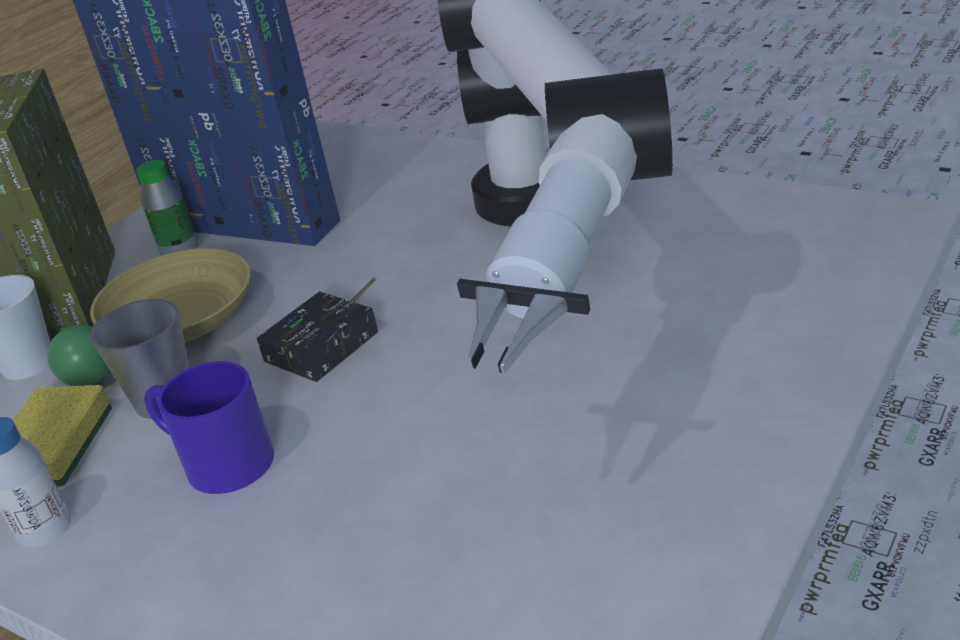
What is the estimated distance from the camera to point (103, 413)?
952 millimetres

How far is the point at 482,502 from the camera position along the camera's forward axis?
799 millimetres

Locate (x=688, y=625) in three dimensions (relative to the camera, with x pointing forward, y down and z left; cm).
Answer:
(68.2, 19.2, -13.1)

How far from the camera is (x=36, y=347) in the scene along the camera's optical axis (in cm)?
101.9

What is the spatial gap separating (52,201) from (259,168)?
0.671 feet

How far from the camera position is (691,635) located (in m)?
0.675

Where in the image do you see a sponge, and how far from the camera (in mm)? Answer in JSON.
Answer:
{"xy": [63, 424], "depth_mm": 910}

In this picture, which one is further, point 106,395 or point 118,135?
point 118,135

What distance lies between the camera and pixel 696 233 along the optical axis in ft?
3.494

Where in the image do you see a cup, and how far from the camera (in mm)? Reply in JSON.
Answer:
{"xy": [146, 356], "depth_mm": 898}

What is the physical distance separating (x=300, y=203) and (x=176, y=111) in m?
0.160

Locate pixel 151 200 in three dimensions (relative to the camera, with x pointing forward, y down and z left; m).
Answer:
(1.143, -0.126, 0.346)

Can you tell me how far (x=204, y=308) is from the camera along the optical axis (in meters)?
1.077

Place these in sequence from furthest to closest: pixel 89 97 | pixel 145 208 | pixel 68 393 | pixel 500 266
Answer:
pixel 89 97
pixel 145 208
pixel 68 393
pixel 500 266

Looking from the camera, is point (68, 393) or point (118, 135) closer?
point (68, 393)

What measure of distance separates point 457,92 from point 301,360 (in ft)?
8.356

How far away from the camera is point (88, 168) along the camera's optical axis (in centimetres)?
165.0

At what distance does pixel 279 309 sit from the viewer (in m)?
1.063

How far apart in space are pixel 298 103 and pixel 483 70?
0.198 meters
